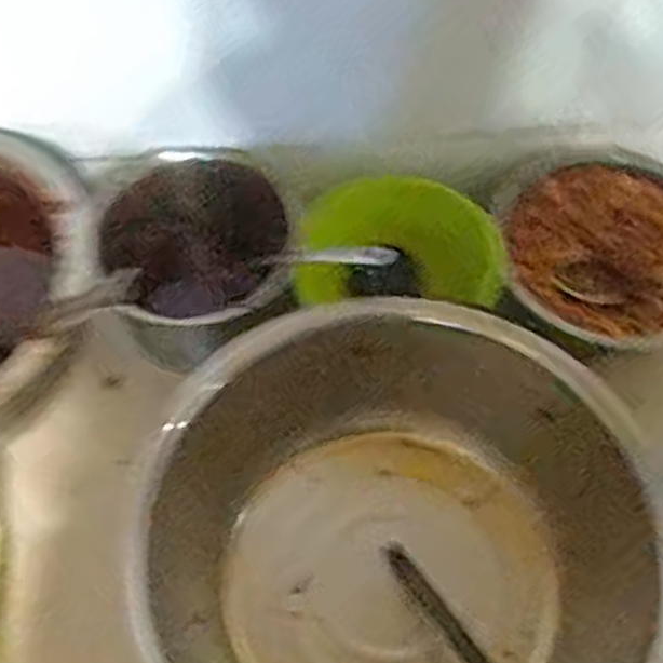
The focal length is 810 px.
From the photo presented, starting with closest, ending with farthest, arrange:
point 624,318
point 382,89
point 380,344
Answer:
1. point 380,344
2. point 624,318
3. point 382,89

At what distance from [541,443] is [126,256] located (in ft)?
1.350

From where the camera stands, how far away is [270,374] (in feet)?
2.229

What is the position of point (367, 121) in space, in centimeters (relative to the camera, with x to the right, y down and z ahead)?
(3.8, -22.2, 87.6)

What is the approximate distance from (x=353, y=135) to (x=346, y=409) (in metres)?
0.352

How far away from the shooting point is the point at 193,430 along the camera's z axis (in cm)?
68.1

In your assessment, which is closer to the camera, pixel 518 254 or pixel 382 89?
pixel 518 254

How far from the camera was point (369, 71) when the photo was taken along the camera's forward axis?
2.735ft

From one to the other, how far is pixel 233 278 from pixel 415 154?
25.3 centimetres

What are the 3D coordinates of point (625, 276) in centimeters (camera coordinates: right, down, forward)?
(26.3, -4.8, 73.9)

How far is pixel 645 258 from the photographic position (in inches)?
28.92

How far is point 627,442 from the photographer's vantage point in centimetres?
58.7

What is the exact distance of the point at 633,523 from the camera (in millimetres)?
598

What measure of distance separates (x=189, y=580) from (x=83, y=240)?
27.9 cm

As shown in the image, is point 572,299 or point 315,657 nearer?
point 315,657

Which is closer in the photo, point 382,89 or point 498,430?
point 498,430

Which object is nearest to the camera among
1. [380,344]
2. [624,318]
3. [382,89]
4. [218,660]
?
[218,660]

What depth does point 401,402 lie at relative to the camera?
2.194 feet

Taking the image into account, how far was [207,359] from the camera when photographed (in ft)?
2.391

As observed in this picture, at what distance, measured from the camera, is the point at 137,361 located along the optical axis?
0.739m

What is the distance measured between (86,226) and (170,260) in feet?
0.405

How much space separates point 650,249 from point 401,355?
25.9cm

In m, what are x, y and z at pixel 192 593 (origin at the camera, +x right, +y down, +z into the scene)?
(-0.106, 0.200, 0.607)
